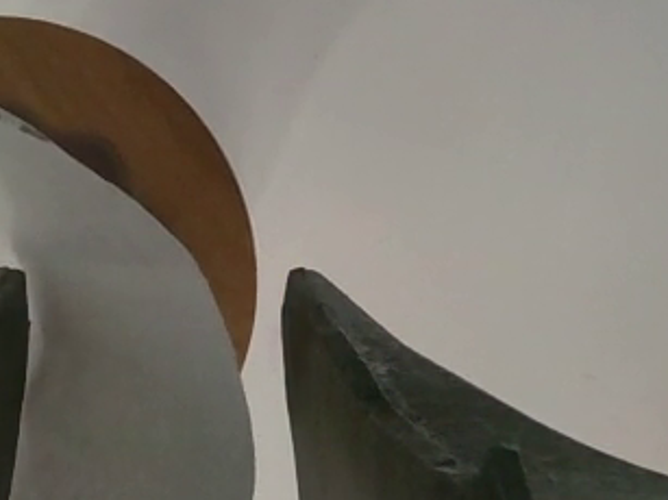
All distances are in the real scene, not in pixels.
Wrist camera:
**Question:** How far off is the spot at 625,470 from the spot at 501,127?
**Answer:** Roughly 25.4 centimetres

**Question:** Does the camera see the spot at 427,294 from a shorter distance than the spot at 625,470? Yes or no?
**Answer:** No

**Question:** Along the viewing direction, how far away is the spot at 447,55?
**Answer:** Roughly 32.1 centimetres

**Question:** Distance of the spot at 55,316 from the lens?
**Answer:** Roughly 13.3 centimetres

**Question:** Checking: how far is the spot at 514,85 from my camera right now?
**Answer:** Roughly 32.5 centimetres

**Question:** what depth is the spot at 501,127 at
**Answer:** Roughly 32.6 centimetres

